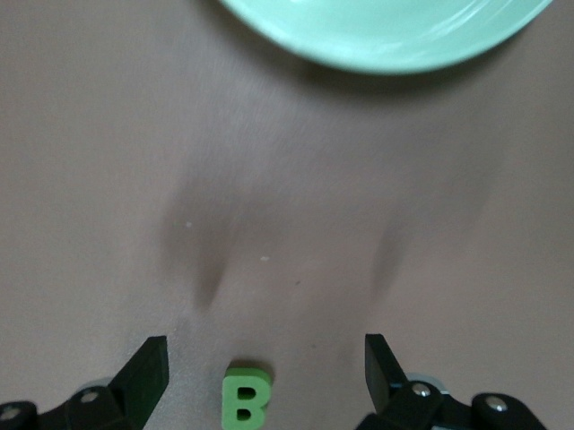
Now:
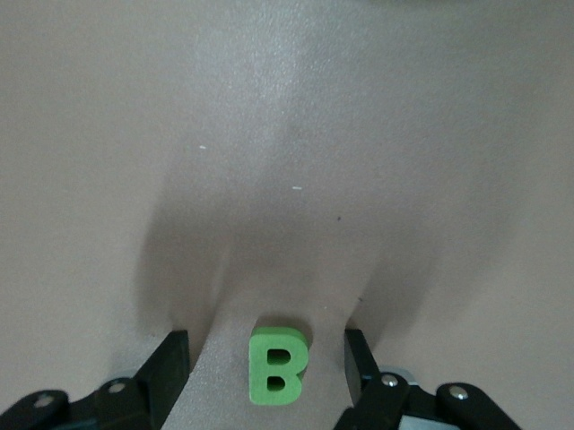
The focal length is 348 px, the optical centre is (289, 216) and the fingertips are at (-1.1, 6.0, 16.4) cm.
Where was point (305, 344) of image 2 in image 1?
[268, 383]
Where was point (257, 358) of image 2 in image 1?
[229, 394]
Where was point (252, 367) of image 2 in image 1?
[225, 402]
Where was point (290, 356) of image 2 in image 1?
[255, 393]
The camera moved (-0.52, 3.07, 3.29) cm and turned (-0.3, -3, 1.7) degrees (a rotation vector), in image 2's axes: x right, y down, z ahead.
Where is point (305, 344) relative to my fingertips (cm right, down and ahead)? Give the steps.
Same point in image 1: (268, 383)
Lens distortion: small
Corrected for the turn = (268, 383) rotated by (0.3, 3, -1.7) degrees = (291, 381)
Shift in y = 381 - 344 = 37 px
Pixels from centre = 381 - 216 = 165 px
Depth = (focal length * move down - pixels from centre * move ahead) / shift = (348 * 3.07 - 165 * 3.29) / 37 = (1068.36 - 542.85) / 37 = 525.51 / 37 = 14.2 cm
Right of the camera = (x - centre x) * depth / focal length = (305 - 289) * 14.2 / 348 = 0.7 cm
Down from the camera = (y - centre y) * depth / focal length = (344 - 216) * 14.2 / 348 = 5.2 cm
From the fingertips = (right, down, depth) - fingertips = (0.7, 5.2, 14.2) - (-1.1, 6.0, 16.4) = (1.8, -0.8, -2.2) cm
Would closing now pinch that exact spot? yes
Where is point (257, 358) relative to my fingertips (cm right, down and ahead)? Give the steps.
Same point in image 1: (229, 394)
Lens distortion: small
Corrected for the turn = (229, 394) rotated by (0.3, 3, -1.7) degrees = (253, 392)
Shift in y = 392 - 358 = 34 px
Pixels from centre = 392 - 216 = 176 px
Depth = (focal length * move down - pixels from centre * move ahead) / shift = (348 * 3.07 - 176 * 3.29) / 34 = (1068.36 - 579.04) / 34 = 489.32 / 34 = 14.4 cm
Right of the camera = (x - centre x) * depth / focal length = (257 - 289) * 14.4 / 348 = -1.3 cm
Down from the camera = (y - centre y) * depth / focal length = (358 - 216) * 14.4 / 348 = 5.9 cm
From the fingertips = (right, down, depth) - fingertips = (-1.3, 5.9, 14.4) - (-1.1, 6.0, 16.4) = (-0.2, -0.1, -2.0) cm
Would closing now pinch that exact spot? yes
